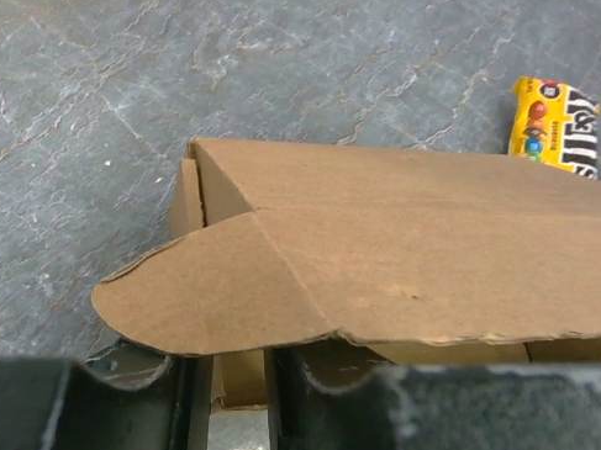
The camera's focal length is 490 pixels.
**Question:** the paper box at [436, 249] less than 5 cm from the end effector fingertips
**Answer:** Nope

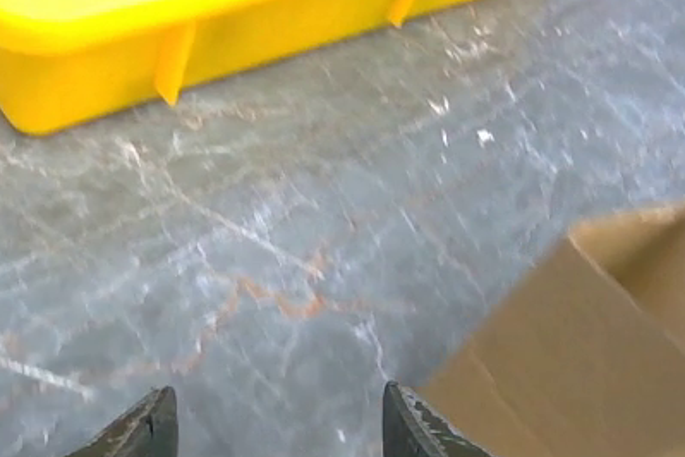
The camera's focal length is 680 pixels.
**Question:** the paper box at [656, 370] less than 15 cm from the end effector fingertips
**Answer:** Yep

